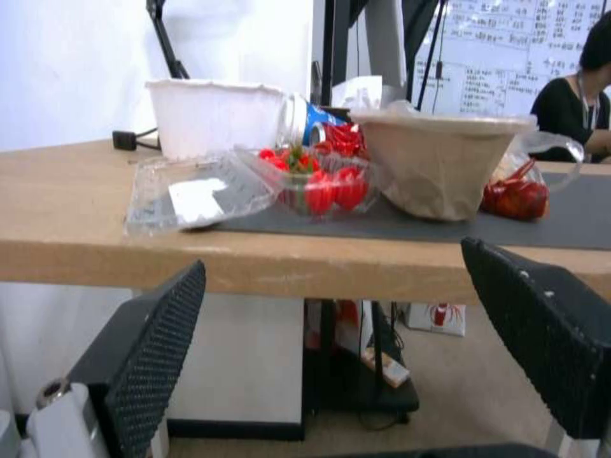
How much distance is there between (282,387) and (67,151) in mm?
732

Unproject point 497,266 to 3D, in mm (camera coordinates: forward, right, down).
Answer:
(97, 59, 7)

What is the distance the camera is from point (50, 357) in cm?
93.5

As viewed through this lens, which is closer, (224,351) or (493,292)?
(493,292)

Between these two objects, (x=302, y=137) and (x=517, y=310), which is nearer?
(x=517, y=310)

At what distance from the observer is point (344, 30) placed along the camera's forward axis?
0.901m

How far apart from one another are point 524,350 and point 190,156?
437 mm

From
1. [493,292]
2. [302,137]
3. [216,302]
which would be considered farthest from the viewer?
[216,302]

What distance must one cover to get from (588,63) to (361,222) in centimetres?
203.4

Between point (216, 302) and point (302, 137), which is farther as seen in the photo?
point (216, 302)

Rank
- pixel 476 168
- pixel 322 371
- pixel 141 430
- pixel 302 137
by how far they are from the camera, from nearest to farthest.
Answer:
pixel 141 430, pixel 476 168, pixel 302 137, pixel 322 371

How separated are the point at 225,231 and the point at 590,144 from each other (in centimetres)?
198.6

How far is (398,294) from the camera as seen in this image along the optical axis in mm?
191

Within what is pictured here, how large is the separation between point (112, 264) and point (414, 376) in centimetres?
131.9

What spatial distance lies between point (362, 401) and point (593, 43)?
1759 millimetres

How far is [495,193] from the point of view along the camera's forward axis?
0.287 metres

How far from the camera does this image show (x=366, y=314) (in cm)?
110.9

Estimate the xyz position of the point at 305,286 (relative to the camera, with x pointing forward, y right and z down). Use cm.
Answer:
(18.9, -0.1, 2.4)

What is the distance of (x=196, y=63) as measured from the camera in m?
0.764

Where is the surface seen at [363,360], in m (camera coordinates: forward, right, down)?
(1.229, 0.222, 0.377)

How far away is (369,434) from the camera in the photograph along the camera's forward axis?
3.435ft

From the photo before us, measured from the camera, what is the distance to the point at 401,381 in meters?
1.125

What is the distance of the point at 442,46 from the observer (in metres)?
2.404
